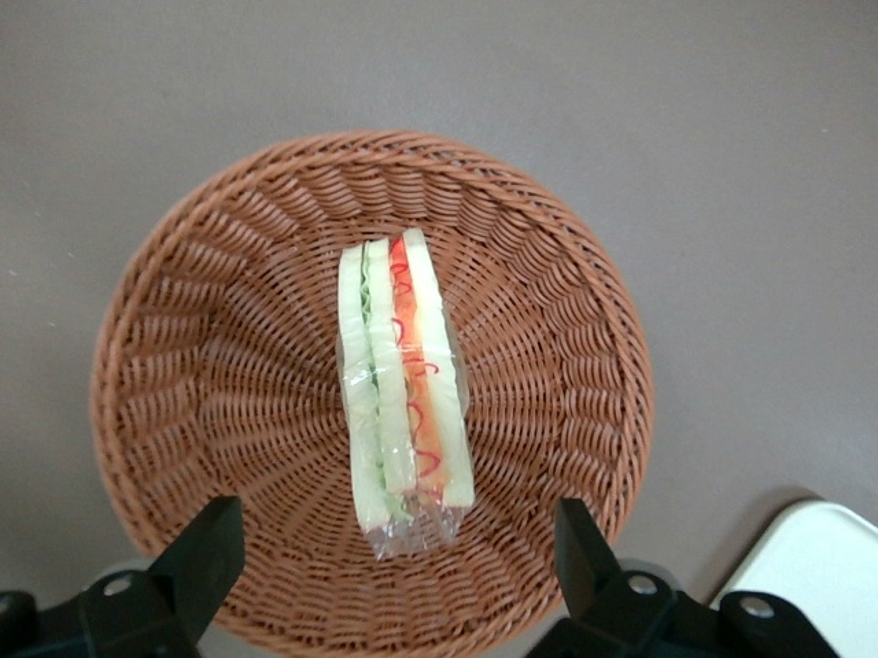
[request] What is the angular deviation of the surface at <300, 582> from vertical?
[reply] ~34 deg
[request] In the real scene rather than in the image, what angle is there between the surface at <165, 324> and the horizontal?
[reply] ~60 deg
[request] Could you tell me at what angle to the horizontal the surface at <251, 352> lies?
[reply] ~6 deg
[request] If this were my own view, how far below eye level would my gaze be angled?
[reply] ~83 deg
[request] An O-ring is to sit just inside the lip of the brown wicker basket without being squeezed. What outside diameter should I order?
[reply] ~26.8 centimeters
